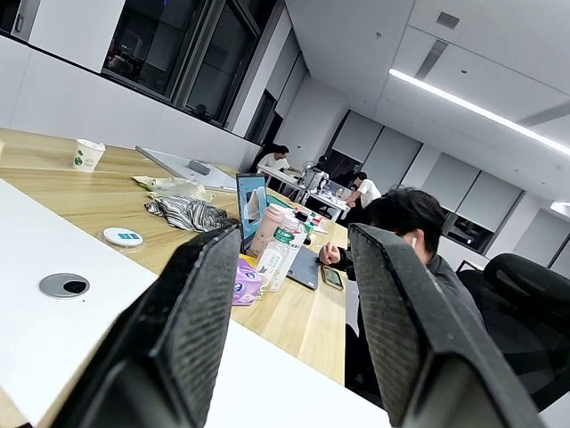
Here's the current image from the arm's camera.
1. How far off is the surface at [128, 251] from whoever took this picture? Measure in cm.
Somewhere near 58.6 cm.
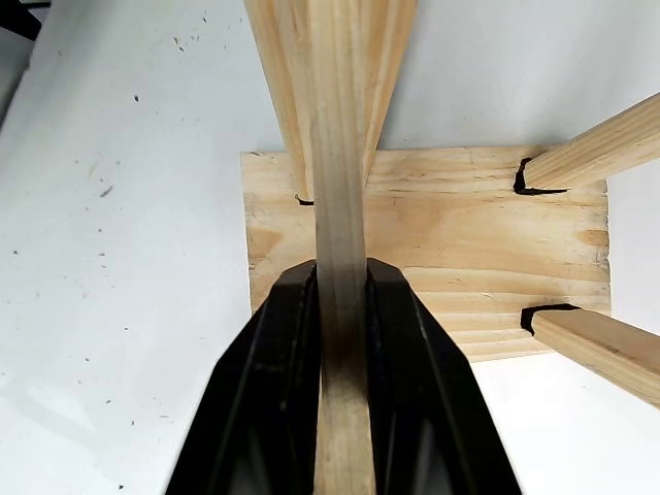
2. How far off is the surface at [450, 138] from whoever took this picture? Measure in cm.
Somewhere near 19.2 cm.
